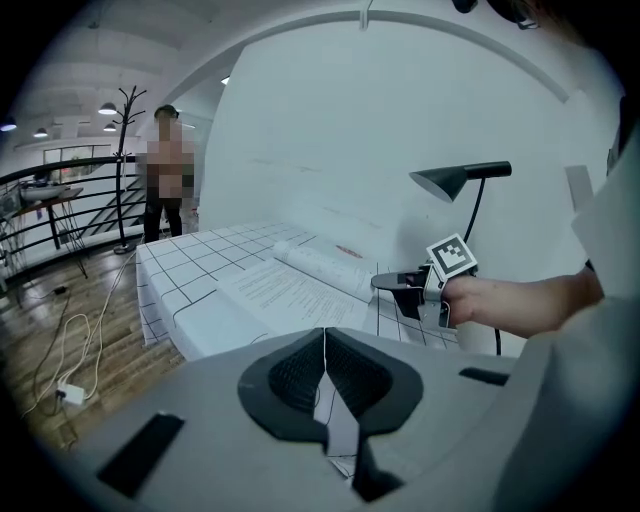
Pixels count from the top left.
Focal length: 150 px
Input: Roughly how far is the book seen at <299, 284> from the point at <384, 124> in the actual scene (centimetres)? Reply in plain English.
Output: About 70.9 cm, straight-line.
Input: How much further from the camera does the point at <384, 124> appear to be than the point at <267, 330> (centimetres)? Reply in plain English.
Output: Around 28.2 cm deeper.
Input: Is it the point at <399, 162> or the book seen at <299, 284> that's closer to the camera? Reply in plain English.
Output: That's the book seen at <299, 284>.
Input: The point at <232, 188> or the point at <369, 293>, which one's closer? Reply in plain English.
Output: The point at <369, 293>, it seems.
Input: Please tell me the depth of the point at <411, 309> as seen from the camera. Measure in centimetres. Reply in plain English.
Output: 27.5 cm from the camera.
